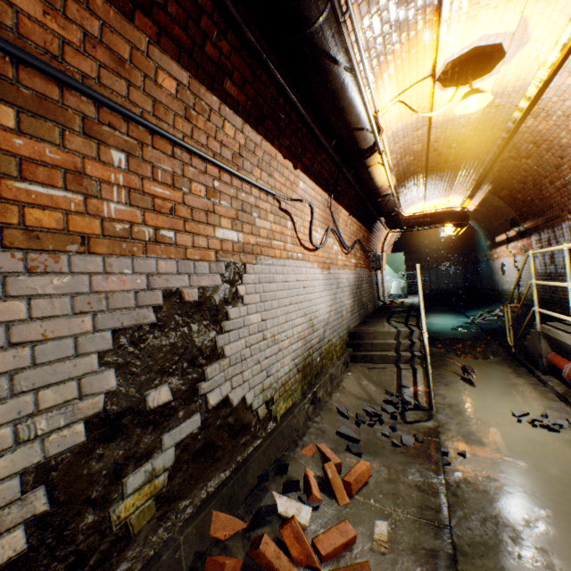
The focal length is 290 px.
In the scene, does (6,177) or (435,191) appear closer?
(6,177)

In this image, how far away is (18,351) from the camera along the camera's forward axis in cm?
109

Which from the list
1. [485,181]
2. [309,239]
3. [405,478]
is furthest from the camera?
[485,181]

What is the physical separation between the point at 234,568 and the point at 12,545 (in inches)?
44.6

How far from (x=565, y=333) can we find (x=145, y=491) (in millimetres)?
5411

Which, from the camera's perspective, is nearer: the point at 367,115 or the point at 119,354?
the point at 119,354

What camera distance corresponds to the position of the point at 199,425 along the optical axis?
1.89 m

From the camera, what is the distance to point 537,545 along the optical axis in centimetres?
206

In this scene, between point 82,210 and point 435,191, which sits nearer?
point 82,210

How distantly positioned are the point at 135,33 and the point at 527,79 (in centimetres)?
541

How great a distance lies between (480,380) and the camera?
5.20 metres

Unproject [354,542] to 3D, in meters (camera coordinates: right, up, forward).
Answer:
(0.49, -1.81, 2.01)

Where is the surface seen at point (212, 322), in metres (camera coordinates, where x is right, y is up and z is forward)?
(-0.54, -0.27, 2.11)

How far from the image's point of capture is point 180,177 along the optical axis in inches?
74.3

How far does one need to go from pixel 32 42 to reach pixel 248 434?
105 inches

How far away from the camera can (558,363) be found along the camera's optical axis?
4.37 m

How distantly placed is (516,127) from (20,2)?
7165 mm

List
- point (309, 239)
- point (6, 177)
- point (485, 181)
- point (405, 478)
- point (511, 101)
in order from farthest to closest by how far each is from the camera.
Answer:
point (485, 181)
point (511, 101)
point (309, 239)
point (405, 478)
point (6, 177)

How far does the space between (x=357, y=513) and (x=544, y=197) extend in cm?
827

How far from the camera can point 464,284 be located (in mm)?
17828

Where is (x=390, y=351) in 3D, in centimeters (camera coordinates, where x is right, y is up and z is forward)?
(196, -123, 534)

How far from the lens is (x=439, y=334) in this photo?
9.46m

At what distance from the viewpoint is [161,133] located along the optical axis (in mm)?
1682
